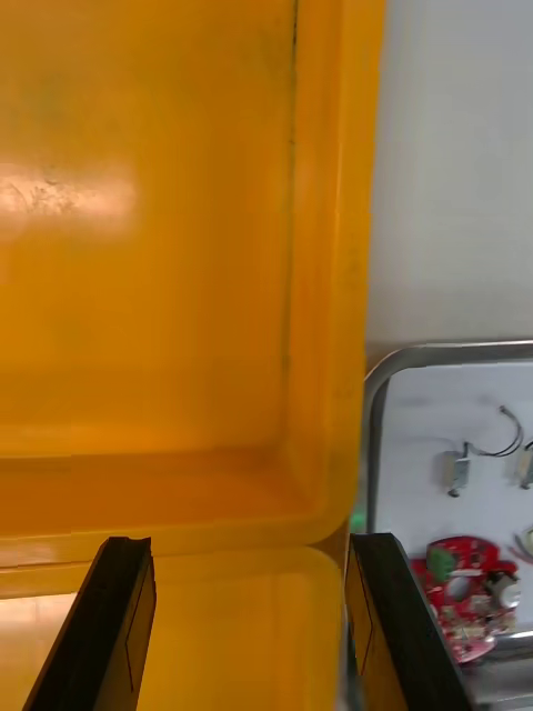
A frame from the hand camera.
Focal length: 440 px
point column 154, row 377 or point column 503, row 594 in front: point column 154, row 377
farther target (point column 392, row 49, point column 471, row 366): point column 471, row 366
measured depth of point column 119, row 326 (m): 0.24
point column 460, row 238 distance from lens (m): 0.25
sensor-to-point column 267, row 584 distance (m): 0.28
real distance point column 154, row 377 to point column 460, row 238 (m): 0.19
